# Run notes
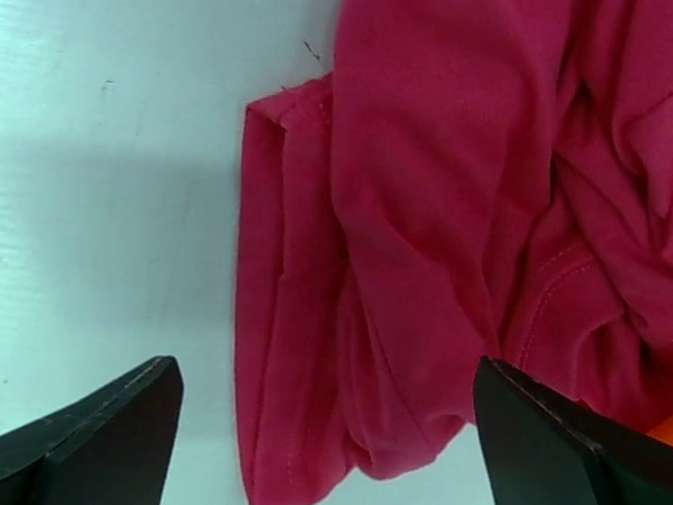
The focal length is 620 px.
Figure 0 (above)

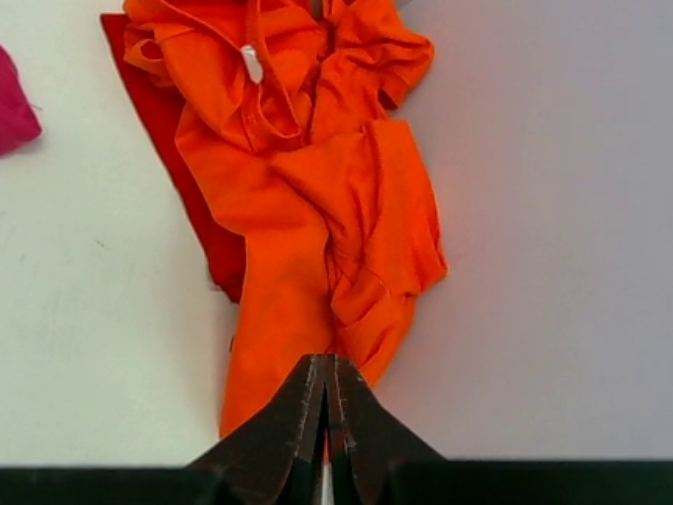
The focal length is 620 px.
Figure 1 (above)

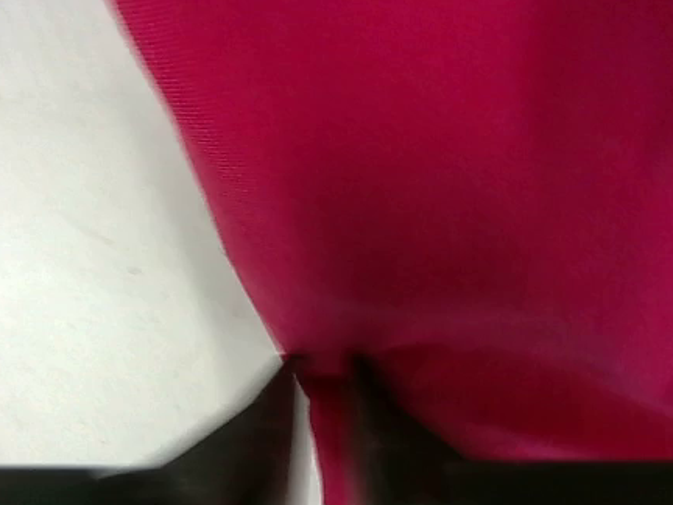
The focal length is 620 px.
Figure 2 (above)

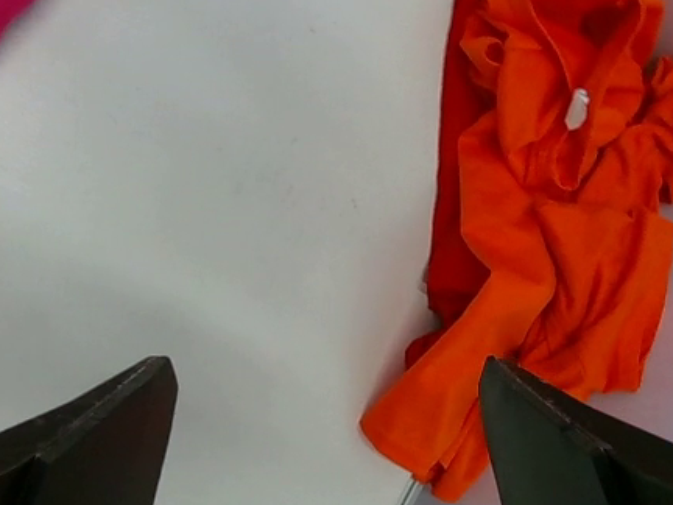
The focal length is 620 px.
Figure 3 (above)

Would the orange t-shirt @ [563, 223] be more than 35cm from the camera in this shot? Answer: Yes
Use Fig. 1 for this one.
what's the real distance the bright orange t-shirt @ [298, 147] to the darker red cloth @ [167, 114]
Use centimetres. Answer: 11.0
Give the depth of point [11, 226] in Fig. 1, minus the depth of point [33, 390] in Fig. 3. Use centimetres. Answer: 5.8
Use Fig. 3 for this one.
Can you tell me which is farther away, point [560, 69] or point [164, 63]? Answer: point [560, 69]
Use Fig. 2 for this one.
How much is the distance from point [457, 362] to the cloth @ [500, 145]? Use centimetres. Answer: 5.1
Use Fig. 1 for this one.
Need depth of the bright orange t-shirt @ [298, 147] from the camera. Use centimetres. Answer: 52.5
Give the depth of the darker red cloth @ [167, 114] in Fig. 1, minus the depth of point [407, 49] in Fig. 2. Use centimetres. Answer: 38.6
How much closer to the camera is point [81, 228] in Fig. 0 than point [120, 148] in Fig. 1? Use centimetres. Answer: 30.7
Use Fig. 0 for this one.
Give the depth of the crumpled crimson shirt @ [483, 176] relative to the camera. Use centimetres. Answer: 16.9
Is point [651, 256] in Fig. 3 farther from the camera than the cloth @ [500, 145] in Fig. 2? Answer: Yes
